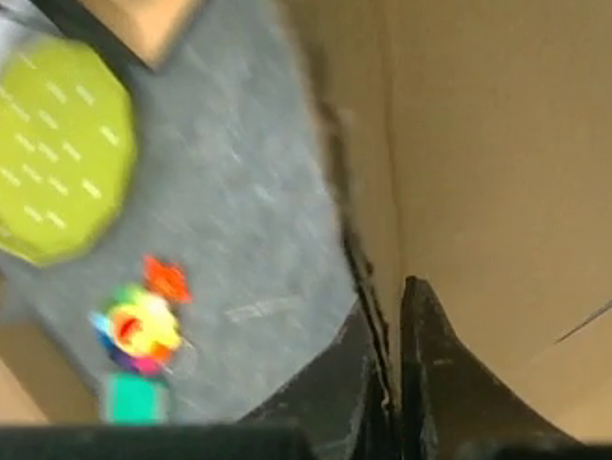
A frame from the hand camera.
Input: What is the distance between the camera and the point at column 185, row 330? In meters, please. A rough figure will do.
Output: 0.61 m
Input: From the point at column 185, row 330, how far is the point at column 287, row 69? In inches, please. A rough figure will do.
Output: 9 in
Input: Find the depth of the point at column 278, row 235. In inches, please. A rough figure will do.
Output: 22 in
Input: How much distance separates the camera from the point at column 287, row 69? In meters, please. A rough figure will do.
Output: 0.58 m
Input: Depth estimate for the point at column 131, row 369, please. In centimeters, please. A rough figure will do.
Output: 62 cm
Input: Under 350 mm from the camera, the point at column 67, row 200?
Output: no
